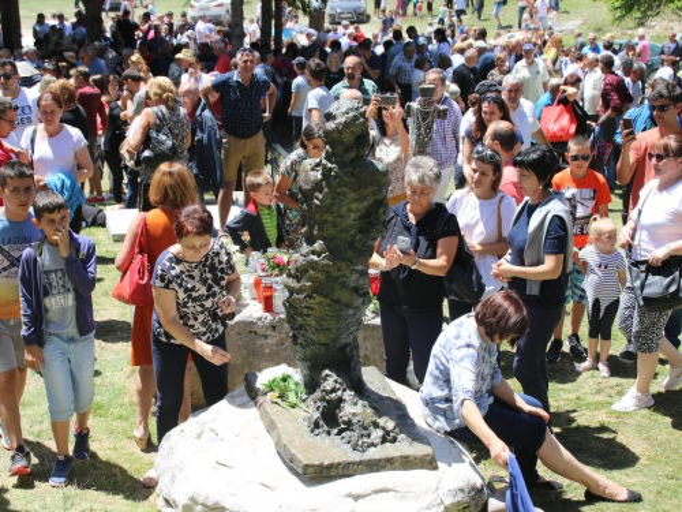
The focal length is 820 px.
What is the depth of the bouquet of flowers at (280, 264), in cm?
634.8
